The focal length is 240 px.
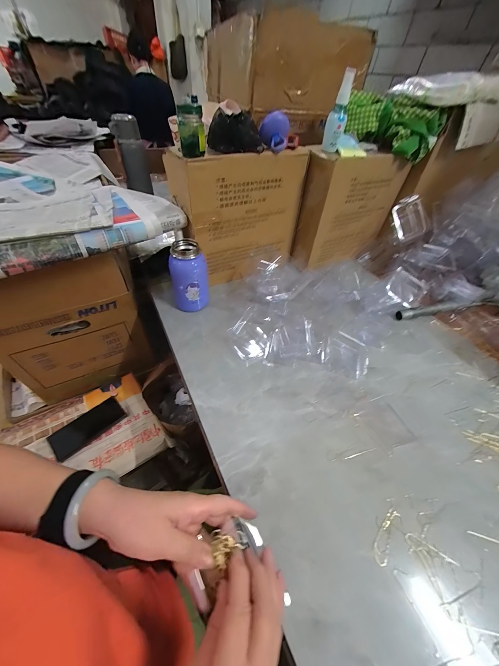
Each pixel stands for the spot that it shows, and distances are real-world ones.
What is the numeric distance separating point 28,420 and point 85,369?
17.1cm

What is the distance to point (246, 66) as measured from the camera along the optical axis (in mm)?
577

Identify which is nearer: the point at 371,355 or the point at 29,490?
the point at 29,490

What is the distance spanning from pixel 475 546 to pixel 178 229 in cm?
68.8

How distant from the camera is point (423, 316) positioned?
22.44 inches

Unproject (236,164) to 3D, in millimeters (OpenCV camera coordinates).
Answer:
(-25, -321, 455)

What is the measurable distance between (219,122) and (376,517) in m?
0.666

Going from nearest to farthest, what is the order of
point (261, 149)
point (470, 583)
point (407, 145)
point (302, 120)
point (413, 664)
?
1. point (413, 664)
2. point (470, 583)
3. point (261, 149)
4. point (407, 145)
5. point (302, 120)

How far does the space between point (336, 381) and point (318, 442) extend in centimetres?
12.5

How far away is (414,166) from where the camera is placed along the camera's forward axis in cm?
59.8

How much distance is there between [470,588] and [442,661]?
0.253 feet

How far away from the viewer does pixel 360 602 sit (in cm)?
25.4

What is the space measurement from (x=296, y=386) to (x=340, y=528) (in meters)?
0.199

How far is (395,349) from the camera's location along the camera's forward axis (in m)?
0.517

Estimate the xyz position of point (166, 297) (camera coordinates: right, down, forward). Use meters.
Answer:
(-0.196, -0.083, 0.567)

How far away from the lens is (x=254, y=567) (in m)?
0.223

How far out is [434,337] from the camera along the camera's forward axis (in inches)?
21.42

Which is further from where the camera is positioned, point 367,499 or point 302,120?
point 302,120

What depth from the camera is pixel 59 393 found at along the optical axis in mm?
697

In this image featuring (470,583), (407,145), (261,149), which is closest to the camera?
(470,583)

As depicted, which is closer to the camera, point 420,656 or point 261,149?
point 420,656

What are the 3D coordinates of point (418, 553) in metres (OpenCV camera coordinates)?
(0.201, 0.263, 0.285)

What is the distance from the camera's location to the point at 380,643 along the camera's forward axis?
238 millimetres
